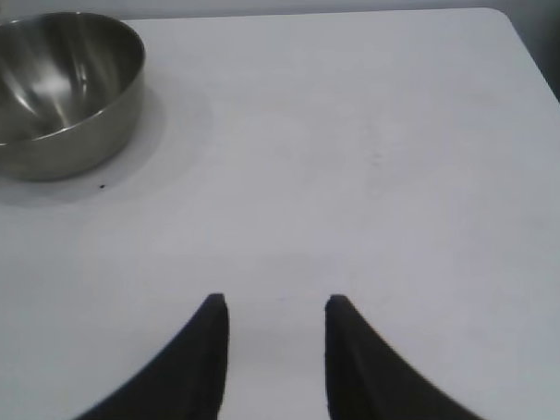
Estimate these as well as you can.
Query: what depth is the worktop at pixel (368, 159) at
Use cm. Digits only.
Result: 46.5
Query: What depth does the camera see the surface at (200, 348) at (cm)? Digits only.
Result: 9.3
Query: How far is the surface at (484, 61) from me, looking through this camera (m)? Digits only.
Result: 0.558
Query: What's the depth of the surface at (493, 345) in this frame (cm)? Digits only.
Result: 33.9
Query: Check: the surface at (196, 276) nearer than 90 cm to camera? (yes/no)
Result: Yes.
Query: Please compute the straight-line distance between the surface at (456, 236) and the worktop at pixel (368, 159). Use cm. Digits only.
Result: 11.4
